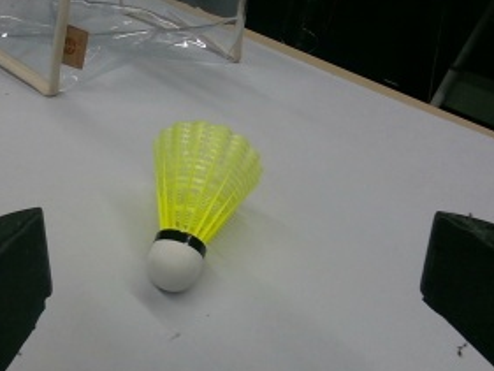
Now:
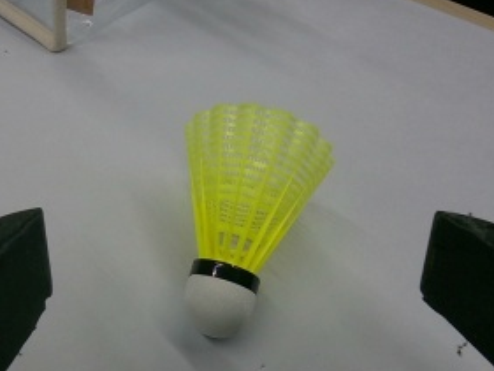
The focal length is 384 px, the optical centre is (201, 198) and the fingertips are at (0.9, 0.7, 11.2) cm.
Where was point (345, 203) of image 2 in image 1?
[277, 209]
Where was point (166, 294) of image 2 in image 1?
[133, 265]
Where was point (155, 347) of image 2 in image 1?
[123, 299]
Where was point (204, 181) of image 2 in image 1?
[166, 176]
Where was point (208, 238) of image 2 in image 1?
[167, 214]
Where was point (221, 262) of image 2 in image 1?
[177, 231]
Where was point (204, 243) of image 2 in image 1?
[165, 218]
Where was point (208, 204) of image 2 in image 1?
[168, 192]
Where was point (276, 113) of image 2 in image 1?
[219, 127]
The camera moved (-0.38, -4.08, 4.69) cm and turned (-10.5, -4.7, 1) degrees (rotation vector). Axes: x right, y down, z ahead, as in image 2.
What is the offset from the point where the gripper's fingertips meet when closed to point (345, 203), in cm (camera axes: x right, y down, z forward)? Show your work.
Same point in image 1: (277, 209)
Lens distortion: small
Corrected for the turn = (277, 209) rotated by (10.5, 4.7, -1) degrees = (311, 136)
Disparity in y = 136 − 203 = -67 px
Pixels from centre = 136 − 198 = -62 px
Depth = (focal length × move down − pixels from centre × move ahead) ÷ disparity = (384 × (-4.08) − (-62) × 4.69) ÷ (-67) = (-1566.72 − (-290.78)) ÷ (-67) = -1275.94 ÷ (-67) = 19.0 cm
Right of the camera = (x − centre x) × depth ÷ focal length = (345 − 201) × 19.0 ÷ 384 = 7.1 cm
Down from the camera = (y − centre y) × depth ÷ focal length = (203 − 198) × 19.0 ÷ 384 = 0.2 cm
From the fingertips = (right, down, depth) − fingertips = (7.1, 0.2, 19.0) − (0.9, 0.7, 11.2) = (6.2, -0.5, 7.8) cm
Between the fingers? no
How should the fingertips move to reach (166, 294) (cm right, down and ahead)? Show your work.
Same point in image 1: (133, 265)
Lens distortion: small
Corrected for the turn = (133, 265) rotated by (10.5, 4.7, -1) degrees = (166, 194)
Disparity in y = 194 − 294 = -100 px
Pixels from centre = 194 − 198 = -4 px
Depth = (focal length × move down − pixels from centre × move ahead) ÷ disparity = (384 × (-4.08) − (-4) × 4.69) ÷ (-100) = (-1566.72 − (-18.76)) ÷ (-100) = -1547.96 ÷ (-100) = 15.5 cm
Right of the camera = (x − centre x) × depth ÷ focal length = (166 − 201) × 15.5 ÷ 384 = -1.4 cm
Down from the camera = (y − centre y) × depth ÷ focal length = (294 − 198) × 15.5 ÷ 384 = 3.9 cm
From the fingertips = (right, down, depth) − fingertips = (-1.4, 3.9, 15.5) − (0.9, 0.7, 11.2) = (-2.3, 3.2, 4.3) cm
Between the fingers? no
